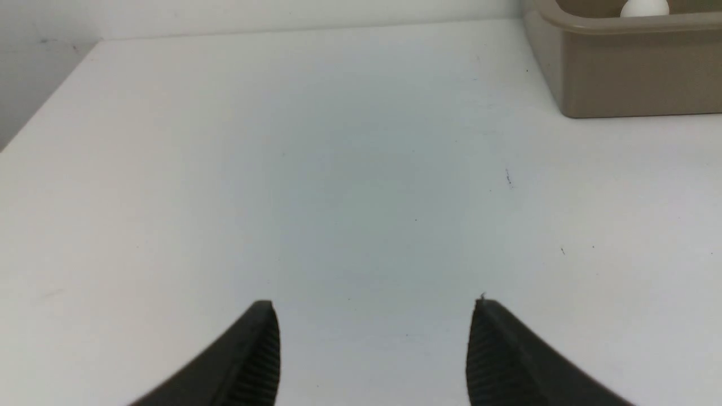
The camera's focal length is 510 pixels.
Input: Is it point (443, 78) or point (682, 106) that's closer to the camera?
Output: Of point (443, 78) and point (682, 106), the one in front from the camera's view is point (682, 106).
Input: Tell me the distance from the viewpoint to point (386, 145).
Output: The depth of point (386, 145) is 404 millimetres.
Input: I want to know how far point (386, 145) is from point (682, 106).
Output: The straight-line distance between point (386, 145) and point (682, 106) is 235 millimetres.
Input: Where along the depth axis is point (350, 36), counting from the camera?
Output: Point (350, 36) has a depth from the camera of 552 millimetres.
